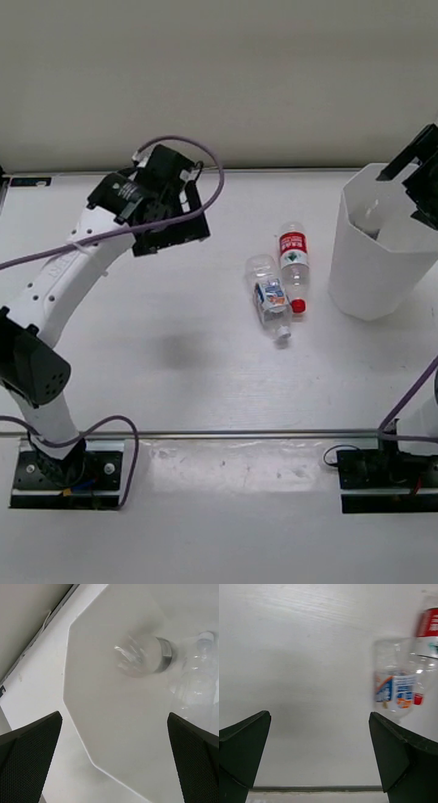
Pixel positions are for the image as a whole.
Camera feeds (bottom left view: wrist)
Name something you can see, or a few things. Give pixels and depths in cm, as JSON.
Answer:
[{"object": "bin", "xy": [112, 721], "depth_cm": 25.4}, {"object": "unlabelled bottle", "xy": [197, 682], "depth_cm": 38.3}, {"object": "dark-capped bottle", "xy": [142, 657], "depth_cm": 31.6}]

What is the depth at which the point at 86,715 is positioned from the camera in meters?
0.230

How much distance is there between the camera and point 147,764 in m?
0.216

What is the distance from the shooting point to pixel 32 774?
10.6cm

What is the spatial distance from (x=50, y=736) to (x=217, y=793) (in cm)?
10.7

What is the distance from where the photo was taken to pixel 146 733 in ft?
0.885

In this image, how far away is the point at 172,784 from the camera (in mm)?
189

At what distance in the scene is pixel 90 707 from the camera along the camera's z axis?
0.777 feet

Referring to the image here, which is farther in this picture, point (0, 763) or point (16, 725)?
point (16, 725)

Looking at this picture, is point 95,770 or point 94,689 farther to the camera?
point 95,770

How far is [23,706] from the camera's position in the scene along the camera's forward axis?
829 mm

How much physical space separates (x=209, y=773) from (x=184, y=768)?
32 millimetres

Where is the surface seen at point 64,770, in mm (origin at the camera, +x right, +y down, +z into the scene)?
(-183, 316, 744)

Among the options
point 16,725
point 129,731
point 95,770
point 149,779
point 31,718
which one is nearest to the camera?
point 149,779

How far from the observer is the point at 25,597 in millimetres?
526

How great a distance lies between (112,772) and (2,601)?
1.764ft

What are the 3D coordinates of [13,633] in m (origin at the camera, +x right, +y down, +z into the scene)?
(-0.333, -0.207, 0.642)

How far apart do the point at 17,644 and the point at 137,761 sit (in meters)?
0.683
